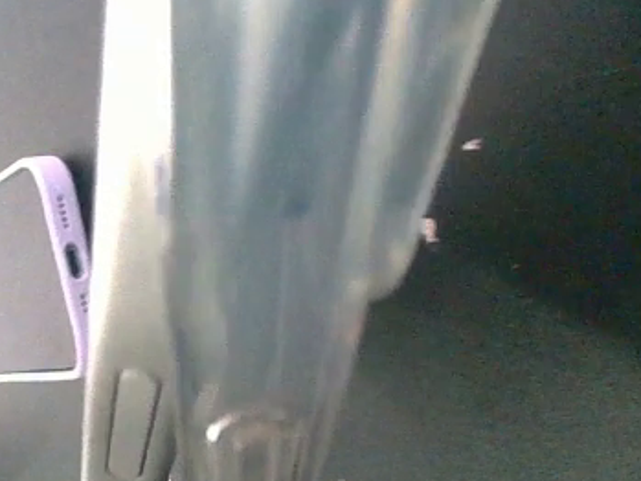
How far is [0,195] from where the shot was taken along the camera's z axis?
248mm

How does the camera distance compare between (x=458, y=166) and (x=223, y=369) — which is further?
(x=458, y=166)

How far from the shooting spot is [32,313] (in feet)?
0.808

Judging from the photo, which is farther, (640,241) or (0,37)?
(0,37)

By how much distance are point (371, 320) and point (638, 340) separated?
5.2 centimetres

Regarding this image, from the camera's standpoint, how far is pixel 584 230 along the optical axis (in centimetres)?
11.6

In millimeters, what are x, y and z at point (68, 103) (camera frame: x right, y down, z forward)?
(-81, -44, 226)

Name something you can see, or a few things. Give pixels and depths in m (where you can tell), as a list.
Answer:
- clear phone case (327,109)
- port (74,259): 0.225 m

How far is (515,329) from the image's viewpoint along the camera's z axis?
4.99 inches

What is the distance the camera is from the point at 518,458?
130 millimetres

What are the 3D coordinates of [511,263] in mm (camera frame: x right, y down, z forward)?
(32, 4, 126)

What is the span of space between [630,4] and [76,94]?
16.7 cm

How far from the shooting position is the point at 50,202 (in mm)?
221

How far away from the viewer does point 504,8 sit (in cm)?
12.0

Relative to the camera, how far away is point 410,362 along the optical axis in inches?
5.67

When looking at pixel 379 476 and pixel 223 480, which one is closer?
pixel 223 480

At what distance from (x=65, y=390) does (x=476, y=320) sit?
185mm

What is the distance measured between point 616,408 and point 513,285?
2.5 centimetres
